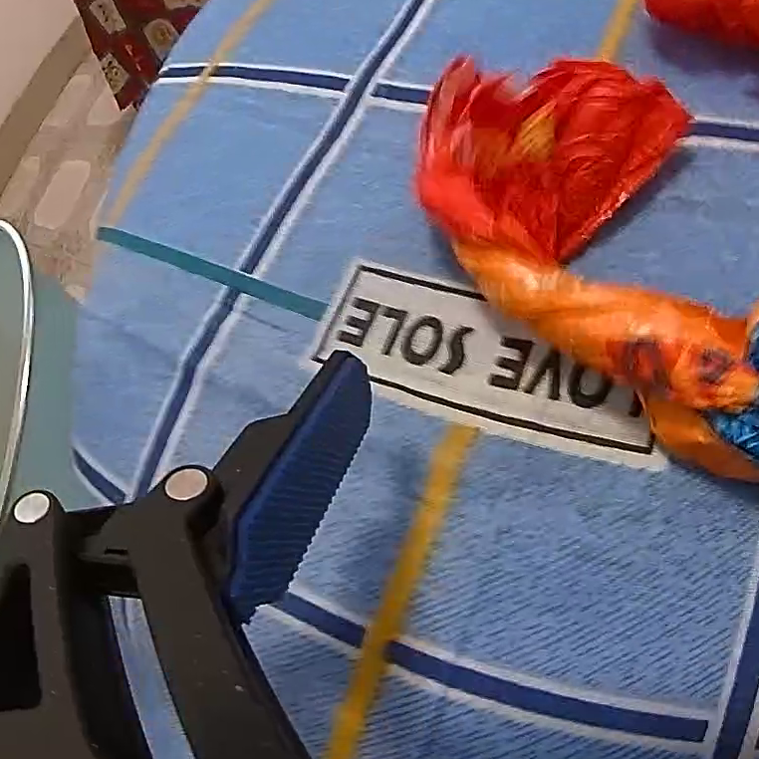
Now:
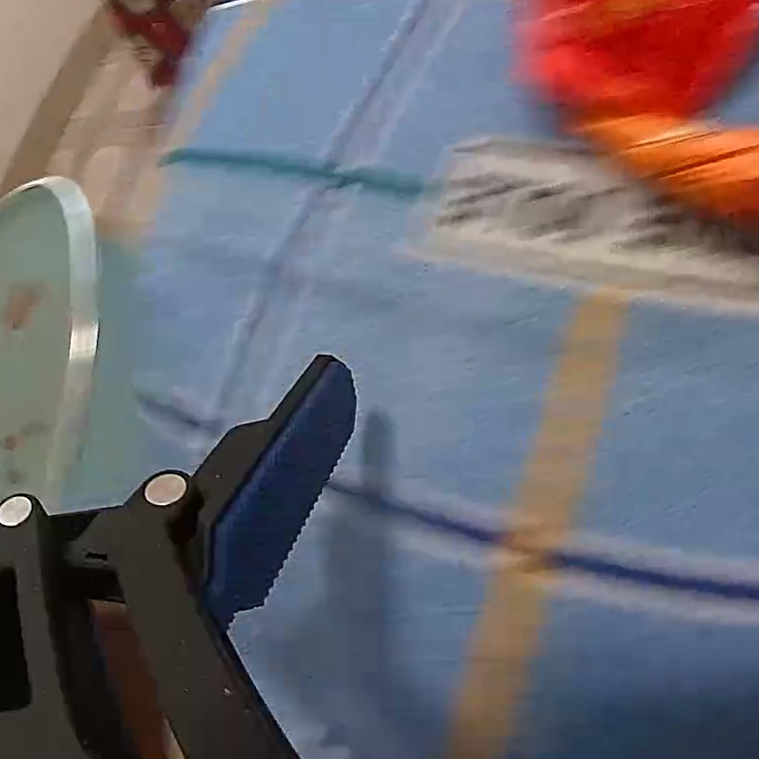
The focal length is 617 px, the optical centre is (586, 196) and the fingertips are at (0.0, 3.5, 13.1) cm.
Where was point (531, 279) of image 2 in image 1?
[411, 404]
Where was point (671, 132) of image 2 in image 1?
[546, 280]
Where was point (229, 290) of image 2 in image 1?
[149, 376]
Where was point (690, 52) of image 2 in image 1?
[573, 196]
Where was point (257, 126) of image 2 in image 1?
[182, 217]
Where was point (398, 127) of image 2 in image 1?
[307, 239]
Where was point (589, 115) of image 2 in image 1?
[473, 250]
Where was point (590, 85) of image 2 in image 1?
[475, 221]
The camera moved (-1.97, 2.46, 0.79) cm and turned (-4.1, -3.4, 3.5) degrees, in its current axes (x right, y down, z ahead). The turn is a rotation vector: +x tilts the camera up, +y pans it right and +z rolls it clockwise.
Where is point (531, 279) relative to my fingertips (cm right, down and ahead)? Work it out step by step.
Match in image 1: (411, 404)
Lens distortion: too large to triangulate
Depth ≈ 13.8 cm
Right of the camera = (x - centre x) * depth / focal length = (531 - 586) * 13.8 / 617 = -1.2 cm
Down from the camera = (y - centre y) * depth / focal length = (279 - 196) * 13.8 / 617 = 1.9 cm
Offset = (right, down, depth) - fingertips = (-1.2, 1.9, 13.8) - (0.0, 3.5, 13.1) = (-1.2, -1.6, 0.7) cm
Would closing now pinch that exact spot? maybe
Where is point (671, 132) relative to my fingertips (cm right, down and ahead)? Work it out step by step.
Match in image 1: (546, 280)
Lens distortion: small
Corrected for the turn = (546, 280) rotated by (4.1, 3.4, -3.5) degrees = (587, 236)
Shift in y = 236 - 132 = 104 px
Pixels from centre = 236 - 196 = 40 px
Depth = (focal length * move down - pixels from centre * move ahead) / shift = (617 * 2.46 - 40 * 0.79) / 104 = (1517.82 - 31.6) / 104 = 1486.22 / 104 = 14.3 cm
Right of the camera = (x - centre x) * depth / focal length = (671 - 586) * 14.3 / 617 = 2.0 cm
Down from the camera = (y - centre y) * depth / focal length = (132 - 196) * 14.3 / 617 = -1.5 cm
Offset = (right, down, depth) - fingertips = (2.0, -1.5, 14.3) - (0.0, 3.5, 13.1) = (2.0, -5.0, 1.2) cm
Would closing now pinch that exact spot? no
